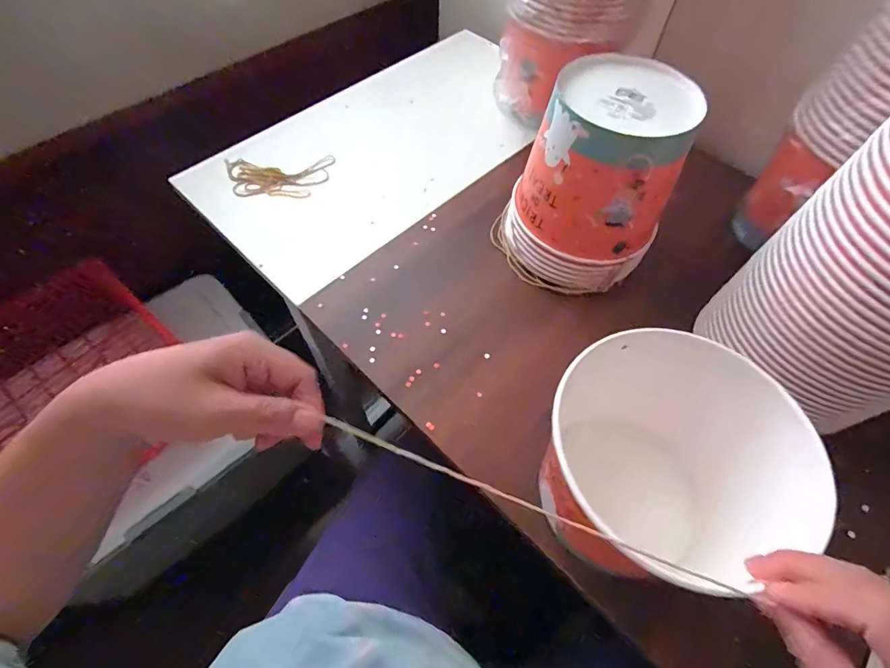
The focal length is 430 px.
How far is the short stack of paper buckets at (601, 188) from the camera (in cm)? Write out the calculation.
Edge pixels: (648, 58), (549, 289)
Physical size ≈ 26.2 cm
Size in the image = √((648 − 549)² + (289 − 58)²) = 251 px
Depth = focal length × physical size ÷ size in the image = 430 × 26.2 ÷ 251 = 44.9 cm
